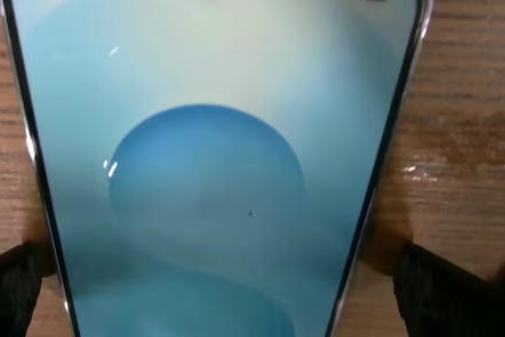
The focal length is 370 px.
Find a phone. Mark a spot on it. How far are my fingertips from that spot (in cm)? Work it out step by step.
Where the fingertips would meet: at (217, 263), depth: about 9.5 cm
Phone: at (214, 59), depth: about 6.9 cm
Ahead = object depth - fingertip depth = 6.9 - 9.5 = -2.6 cm
Right of the fingertips: about 0.0 cm
Down from the fingertips: about -4.7 cm
Distance = sqrt(ahead^2 + right^2 + down^2) = sqrt((-2.6)^2 + 0.0^2 + (-4.7)^2) = 5.4 cm
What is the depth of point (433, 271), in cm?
7.9
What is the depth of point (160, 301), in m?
0.10
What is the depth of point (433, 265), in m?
0.08
